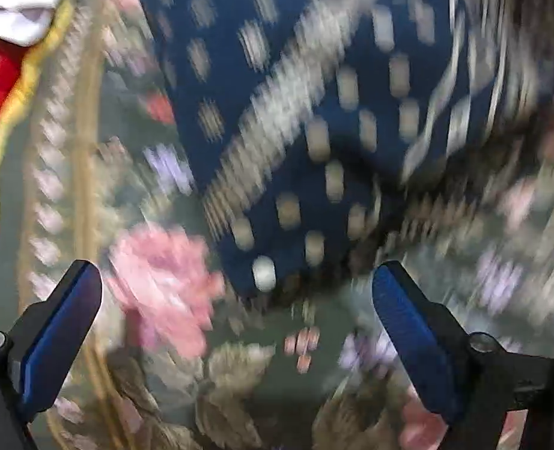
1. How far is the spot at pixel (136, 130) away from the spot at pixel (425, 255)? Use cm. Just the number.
17.1
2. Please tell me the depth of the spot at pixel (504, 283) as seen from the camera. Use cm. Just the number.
16.2
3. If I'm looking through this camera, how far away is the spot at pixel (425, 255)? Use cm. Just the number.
18.4
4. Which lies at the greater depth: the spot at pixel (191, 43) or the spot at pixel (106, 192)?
spot at pixel (106, 192)
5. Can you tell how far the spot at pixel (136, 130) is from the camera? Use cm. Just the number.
19.0
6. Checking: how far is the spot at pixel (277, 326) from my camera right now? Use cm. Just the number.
16.8
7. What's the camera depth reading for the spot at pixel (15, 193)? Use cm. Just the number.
16.4
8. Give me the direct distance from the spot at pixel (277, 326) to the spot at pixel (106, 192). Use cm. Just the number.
10.4
